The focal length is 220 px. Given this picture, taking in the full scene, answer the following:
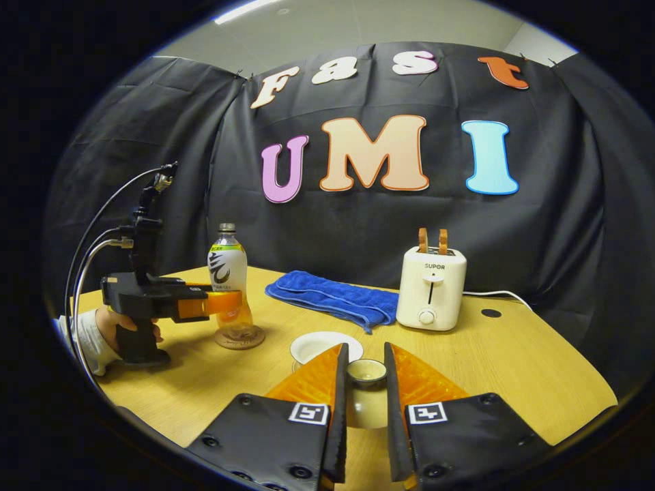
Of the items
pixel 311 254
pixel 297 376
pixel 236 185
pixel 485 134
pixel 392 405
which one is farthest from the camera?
pixel 236 185

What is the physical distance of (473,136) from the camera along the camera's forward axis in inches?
20.04

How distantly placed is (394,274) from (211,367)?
0.631 m

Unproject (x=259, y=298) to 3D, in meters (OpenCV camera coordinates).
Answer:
(-0.191, 0.160, 0.562)

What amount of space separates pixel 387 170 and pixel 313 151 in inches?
12.69

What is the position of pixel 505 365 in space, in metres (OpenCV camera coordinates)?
(0.267, 0.218, 0.202)

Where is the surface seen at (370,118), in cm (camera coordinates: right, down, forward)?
(13.7, -54.9, 68.0)

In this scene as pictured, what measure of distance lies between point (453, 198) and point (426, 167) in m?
0.149

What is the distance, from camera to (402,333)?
378 mm

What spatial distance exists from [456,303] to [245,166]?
1107 millimetres

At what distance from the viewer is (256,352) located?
0.306 meters

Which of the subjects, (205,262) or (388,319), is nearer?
(388,319)

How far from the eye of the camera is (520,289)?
446mm

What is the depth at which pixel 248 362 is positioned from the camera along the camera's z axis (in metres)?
0.275

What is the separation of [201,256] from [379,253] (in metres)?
0.944

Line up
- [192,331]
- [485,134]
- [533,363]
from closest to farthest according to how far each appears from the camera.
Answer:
[533,363], [192,331], [485,134]

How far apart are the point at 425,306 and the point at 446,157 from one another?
544 mm

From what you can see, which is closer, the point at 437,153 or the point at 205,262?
the point at 437,153

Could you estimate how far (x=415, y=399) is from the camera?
6.4 cm

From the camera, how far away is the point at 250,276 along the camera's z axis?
2.573 ft

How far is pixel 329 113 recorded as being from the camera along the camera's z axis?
2.482 feet

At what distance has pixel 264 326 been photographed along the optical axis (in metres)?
0.398

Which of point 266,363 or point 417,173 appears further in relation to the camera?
point 417,173
